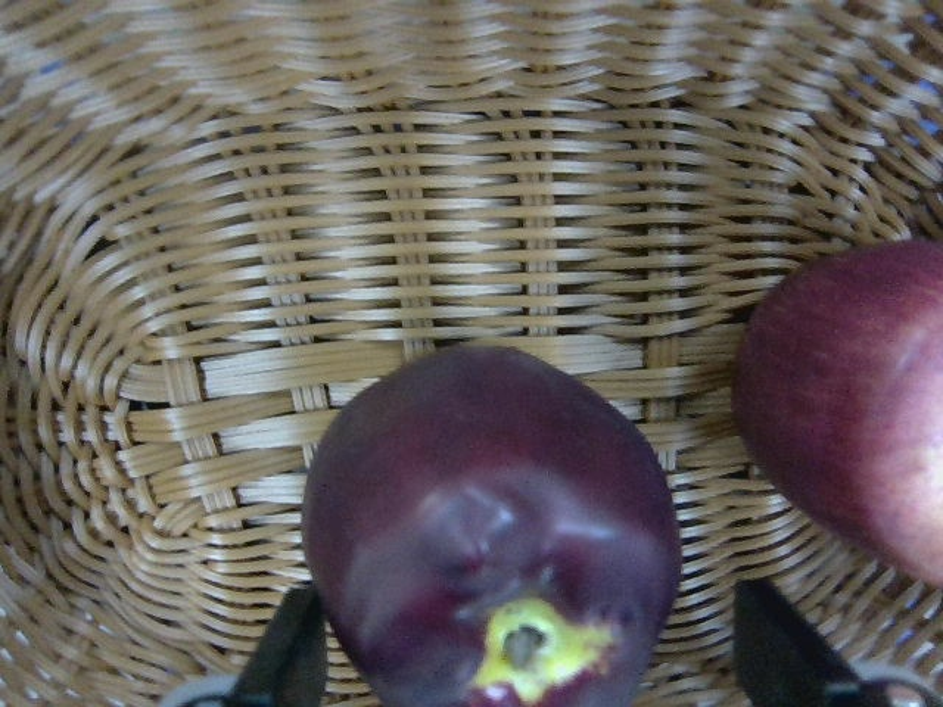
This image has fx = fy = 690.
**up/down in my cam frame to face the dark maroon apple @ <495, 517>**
Direction: up.

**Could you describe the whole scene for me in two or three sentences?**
The camera looks down into a tan wicker basket holding two shiny, rounded, fruit-like objects. The one near the bottom middle is dark maroon with a yellow patch around a small brownish spot, and the one at the right edge is red with a paler, brightly lit area. The dark tips of a gripper reach in from the bottom on either side of the maroon one.

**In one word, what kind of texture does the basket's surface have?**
Woven

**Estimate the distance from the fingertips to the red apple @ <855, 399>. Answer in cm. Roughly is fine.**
Looks like 8 centimetres.

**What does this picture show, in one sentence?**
It shows a close view into a woven basket with two dark reddish, apple-like fruits in it and a gripper's two dark fingertips at the bottom.

